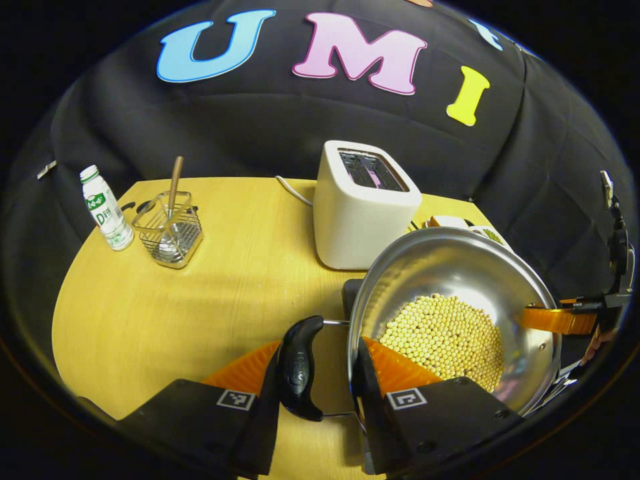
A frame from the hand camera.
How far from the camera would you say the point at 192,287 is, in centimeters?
About 26.7 cm.

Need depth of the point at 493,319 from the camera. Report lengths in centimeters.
About 18.9 cm.

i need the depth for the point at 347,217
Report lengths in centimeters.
About 25.3 cm.

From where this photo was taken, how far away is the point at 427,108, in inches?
About 18.4 in.

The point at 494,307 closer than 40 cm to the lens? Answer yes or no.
Yes.

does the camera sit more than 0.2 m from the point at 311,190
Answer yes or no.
Yes.

